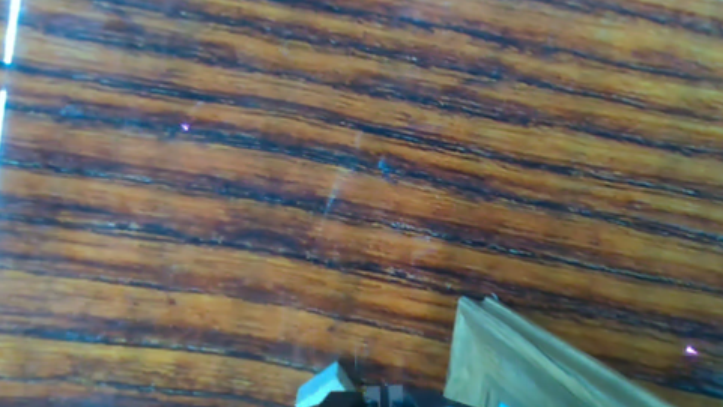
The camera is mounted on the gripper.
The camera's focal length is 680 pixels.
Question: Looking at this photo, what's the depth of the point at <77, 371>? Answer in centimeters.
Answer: Looks like 28.0 cm.

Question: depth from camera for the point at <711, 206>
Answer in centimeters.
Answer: The depth is 27.1 cm.

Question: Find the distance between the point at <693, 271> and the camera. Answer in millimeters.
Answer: The depth is 273 mm.

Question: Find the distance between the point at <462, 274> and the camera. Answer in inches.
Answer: Maybe 10.8 in.

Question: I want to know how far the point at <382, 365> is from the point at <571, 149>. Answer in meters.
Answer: 0.117 m

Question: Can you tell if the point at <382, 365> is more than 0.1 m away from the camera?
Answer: Yes.

